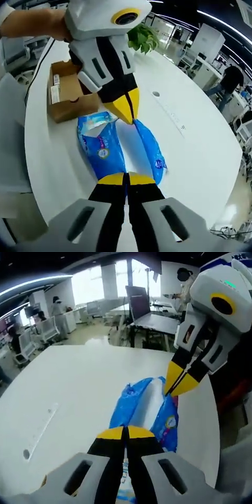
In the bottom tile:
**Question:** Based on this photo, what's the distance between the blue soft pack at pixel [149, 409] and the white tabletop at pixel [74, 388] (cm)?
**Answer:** 36.6 centimetres

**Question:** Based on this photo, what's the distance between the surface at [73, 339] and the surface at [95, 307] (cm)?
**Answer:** 177.6 centimetres

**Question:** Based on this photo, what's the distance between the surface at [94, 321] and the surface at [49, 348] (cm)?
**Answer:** 381.0 centimetres

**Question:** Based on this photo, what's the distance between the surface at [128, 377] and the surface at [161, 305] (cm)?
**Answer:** 131.8 centimetres

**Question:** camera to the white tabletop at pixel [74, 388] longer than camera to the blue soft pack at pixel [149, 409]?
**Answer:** yes

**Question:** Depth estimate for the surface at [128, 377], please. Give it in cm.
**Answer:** 44.1 centimetres

